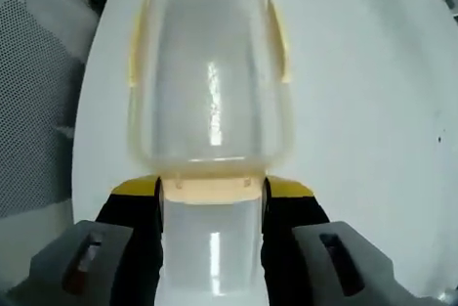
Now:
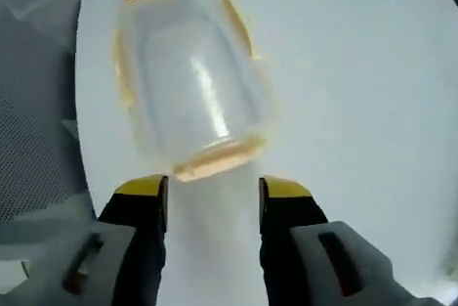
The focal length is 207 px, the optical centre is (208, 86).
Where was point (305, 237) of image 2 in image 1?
on the gripper
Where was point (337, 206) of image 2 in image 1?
out of view
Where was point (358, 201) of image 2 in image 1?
out of view
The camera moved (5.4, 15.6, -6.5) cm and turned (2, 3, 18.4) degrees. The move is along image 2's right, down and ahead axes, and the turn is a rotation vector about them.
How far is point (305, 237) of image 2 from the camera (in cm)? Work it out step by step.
Match in image 1: it moves with the camera, so can't triangulate
Depth ~ 5.1 cm
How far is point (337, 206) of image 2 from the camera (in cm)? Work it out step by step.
Match in image 1: out of view, so can't triangulate
Depth ~ 16.5 cm
